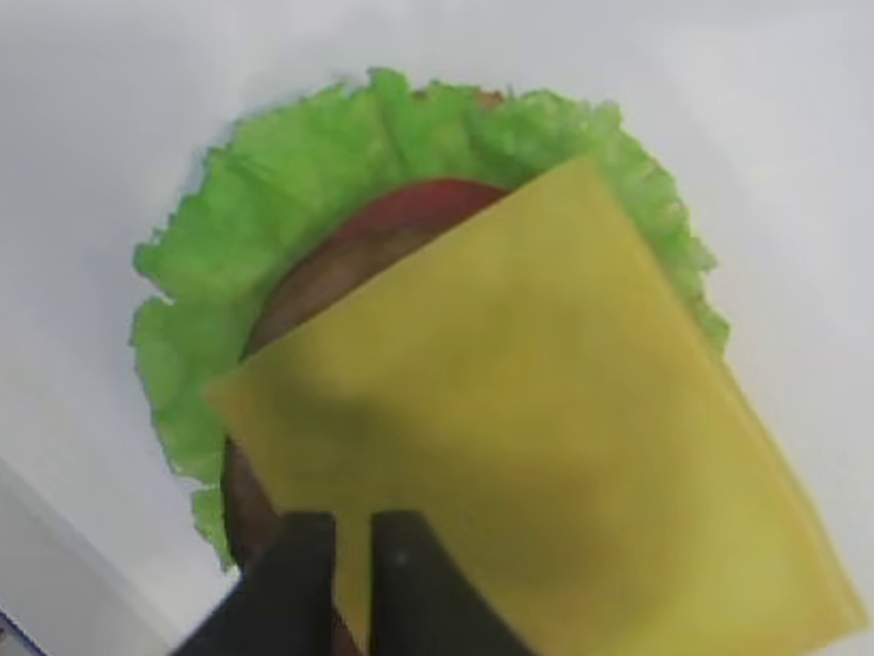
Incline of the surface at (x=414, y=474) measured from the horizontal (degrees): 4
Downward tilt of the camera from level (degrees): 79
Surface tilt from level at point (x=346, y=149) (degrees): 11
